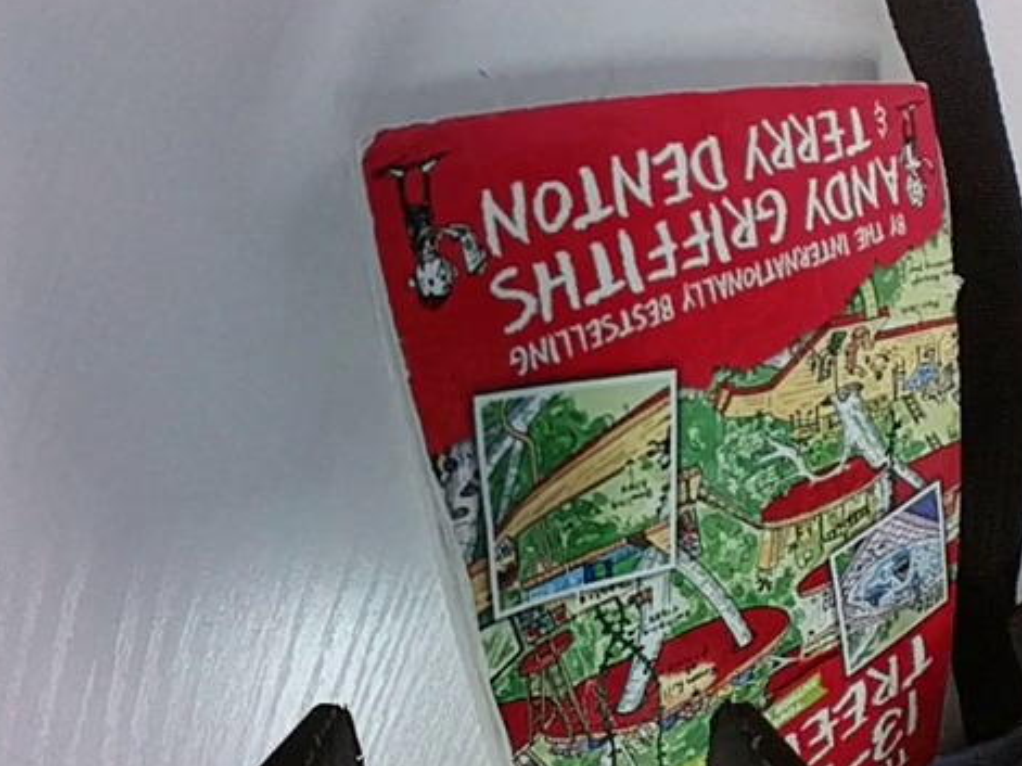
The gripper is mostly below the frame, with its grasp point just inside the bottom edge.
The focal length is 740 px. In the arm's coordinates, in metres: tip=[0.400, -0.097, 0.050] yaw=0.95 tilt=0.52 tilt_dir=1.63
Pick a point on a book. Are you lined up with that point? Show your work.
Book: at (675, 320)
Going straight down, the gripper lands at: (478, 643)
Gap right in the image ~ 0.036 m
Gap up in the image ~ 0.054 m
Image right, in the arm's axes = (cos(yaw), sin(yaw)) = (cos(0.95), sin(0.95)) = (0.582, 0.813)
Image up, in the arm's axes = (-sin(yaw), cos(yaw)) = (-0.813, 0.582)
Move = gap right * image right + gap up * image up = 0.036 * (0.582, 0.813) + 0.054 * (-0.813, 0.582) = (-0.023, 0.061) m
Target = tip + move = (0.400, -0.097) + (-0.023, 0.061) = (0.377, -0.036) m
Distance to move = sqrt((-0.023)**2 + 0.061**2) = 0.065 m
Lined up (within 0.02 m)? 0.065 >= 0.02, so no
